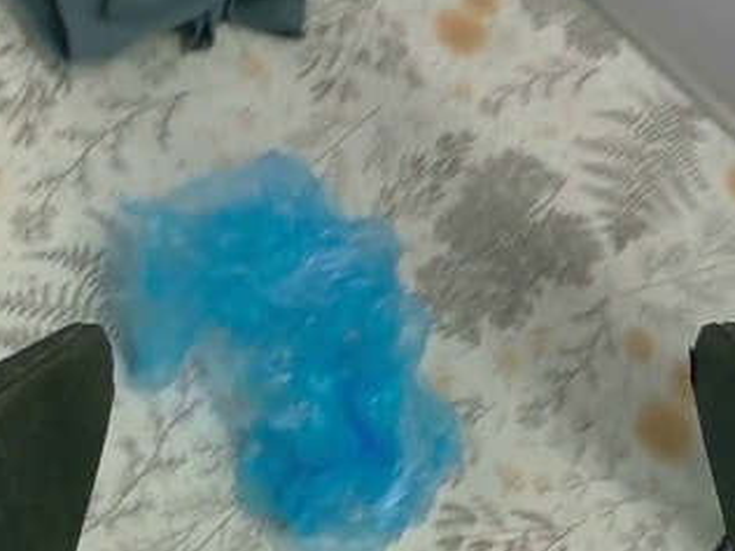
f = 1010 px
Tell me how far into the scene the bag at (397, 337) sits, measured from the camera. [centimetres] roughly 51.6 cm
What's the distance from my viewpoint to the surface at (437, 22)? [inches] roughly 27.3 in
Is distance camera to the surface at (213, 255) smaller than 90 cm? yes
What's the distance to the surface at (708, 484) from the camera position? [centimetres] roughly 59.2 cm
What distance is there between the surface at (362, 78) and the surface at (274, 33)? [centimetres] roughly 6.4 cm
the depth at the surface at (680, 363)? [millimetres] roughly 624 mm
